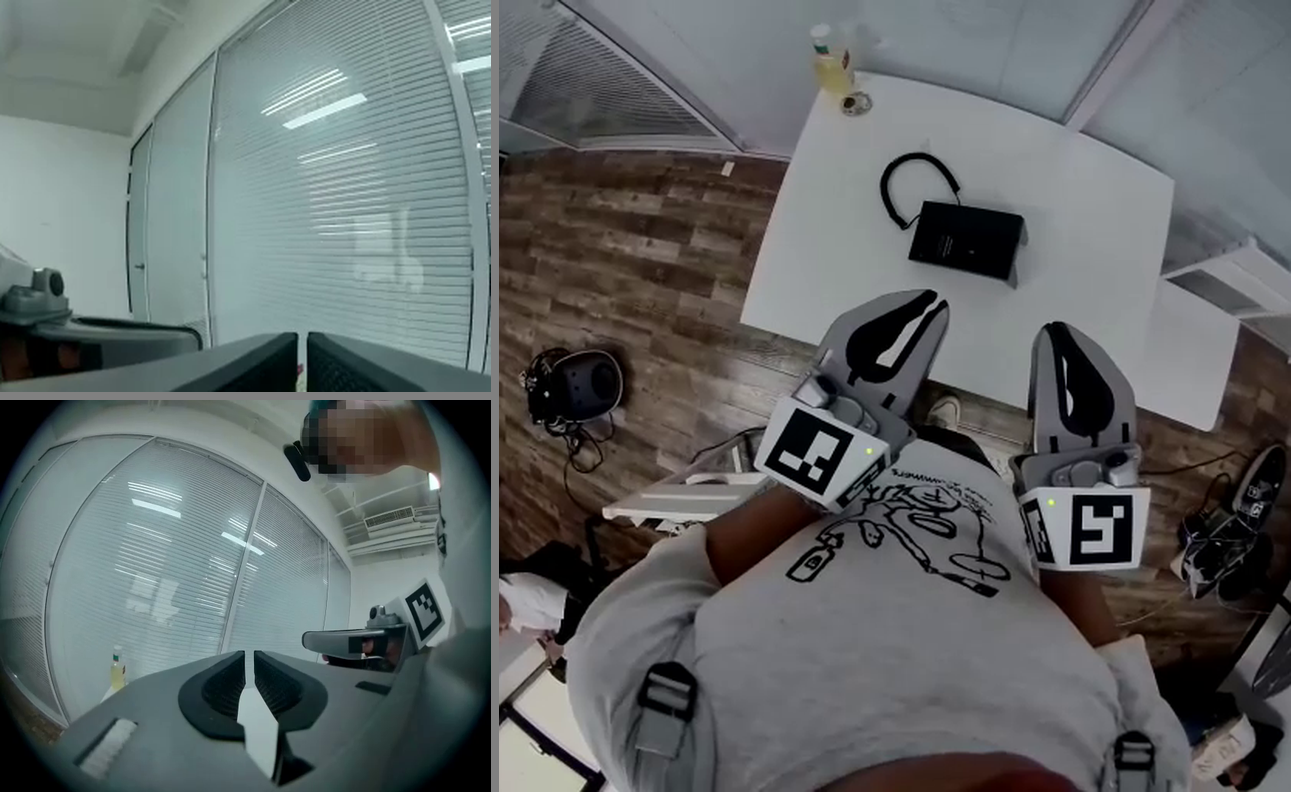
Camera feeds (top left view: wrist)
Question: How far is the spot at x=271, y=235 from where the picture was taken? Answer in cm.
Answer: Close to 85.0 centimetres.

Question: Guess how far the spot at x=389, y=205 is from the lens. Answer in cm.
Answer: Approximately 51.8 centimetres.

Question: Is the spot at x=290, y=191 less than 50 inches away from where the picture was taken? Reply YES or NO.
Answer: YES

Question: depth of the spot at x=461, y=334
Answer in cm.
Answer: 32.5 centimetres or so.

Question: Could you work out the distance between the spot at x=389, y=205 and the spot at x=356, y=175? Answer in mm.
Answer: Around 130 millimetres.

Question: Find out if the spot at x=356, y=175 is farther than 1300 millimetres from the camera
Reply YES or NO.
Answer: NO

